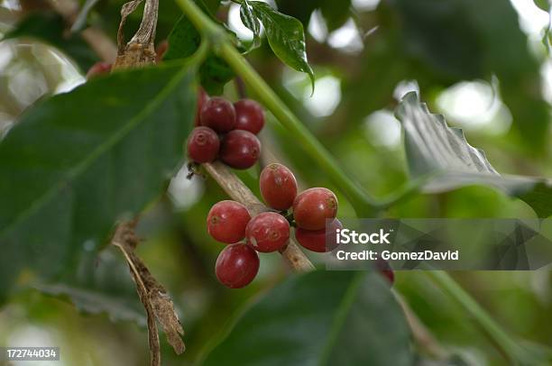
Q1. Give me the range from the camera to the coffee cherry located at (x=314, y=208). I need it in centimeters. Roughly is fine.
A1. Looks like 32 cm.

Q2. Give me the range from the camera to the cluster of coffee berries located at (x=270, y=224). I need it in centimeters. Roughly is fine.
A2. Looks like 31 cm.

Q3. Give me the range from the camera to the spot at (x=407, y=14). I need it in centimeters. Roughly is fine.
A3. Looks like 43 cm.

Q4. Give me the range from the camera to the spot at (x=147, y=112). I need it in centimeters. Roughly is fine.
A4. Looks like 28 cm.

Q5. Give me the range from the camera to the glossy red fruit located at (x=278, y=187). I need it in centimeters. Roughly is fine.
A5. Looks like 33 cm.

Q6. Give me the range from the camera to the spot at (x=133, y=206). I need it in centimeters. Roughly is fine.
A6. Looks like 27 cm.

